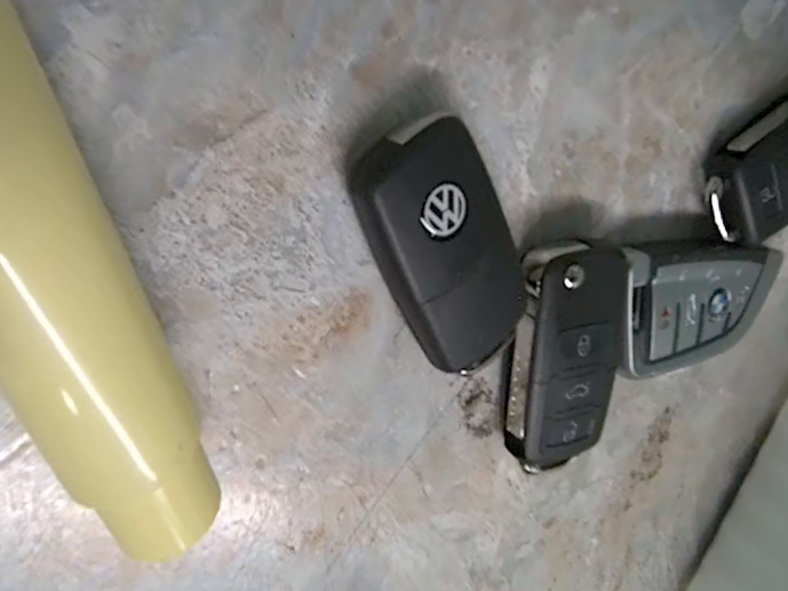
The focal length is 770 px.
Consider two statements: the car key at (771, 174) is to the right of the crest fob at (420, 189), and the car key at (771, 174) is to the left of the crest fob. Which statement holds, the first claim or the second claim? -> the first claim
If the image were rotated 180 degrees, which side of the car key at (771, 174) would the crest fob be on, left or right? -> right
